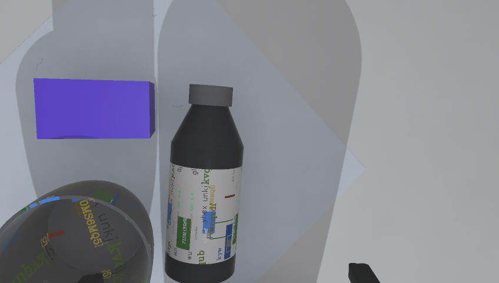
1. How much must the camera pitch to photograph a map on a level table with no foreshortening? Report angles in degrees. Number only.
14
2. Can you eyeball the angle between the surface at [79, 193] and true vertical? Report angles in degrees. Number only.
2
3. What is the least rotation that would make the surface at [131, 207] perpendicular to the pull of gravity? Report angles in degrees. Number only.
88
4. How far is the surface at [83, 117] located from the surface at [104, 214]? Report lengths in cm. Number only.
8.7
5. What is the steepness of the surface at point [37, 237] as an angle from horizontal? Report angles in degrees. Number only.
77
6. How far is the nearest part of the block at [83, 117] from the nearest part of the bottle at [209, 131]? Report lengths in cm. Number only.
1.3
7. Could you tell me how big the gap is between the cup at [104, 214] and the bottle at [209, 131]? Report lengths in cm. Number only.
0.9
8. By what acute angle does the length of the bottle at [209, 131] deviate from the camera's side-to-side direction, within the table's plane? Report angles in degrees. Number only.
86
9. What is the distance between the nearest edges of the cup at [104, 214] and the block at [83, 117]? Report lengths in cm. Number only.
2.9
